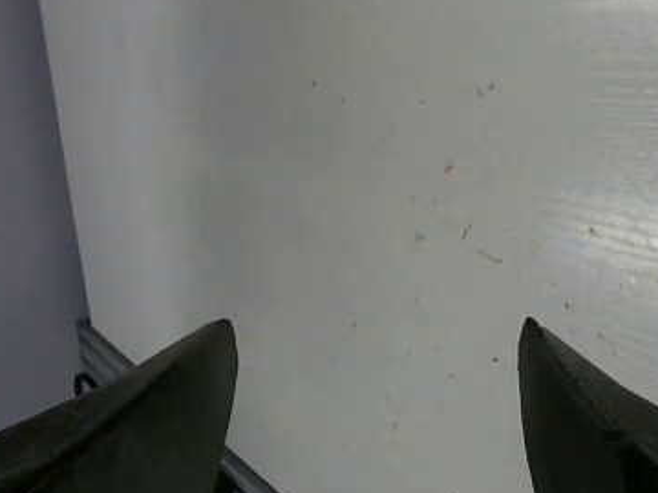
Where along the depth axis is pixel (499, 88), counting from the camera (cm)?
26.4cm

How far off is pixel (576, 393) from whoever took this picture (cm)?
9.9cm

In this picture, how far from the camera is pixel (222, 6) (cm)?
43.3cm

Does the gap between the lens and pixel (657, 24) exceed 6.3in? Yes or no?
Yes

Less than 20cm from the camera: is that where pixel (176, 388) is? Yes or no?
Yes

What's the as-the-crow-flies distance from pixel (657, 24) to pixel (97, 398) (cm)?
18.8cm

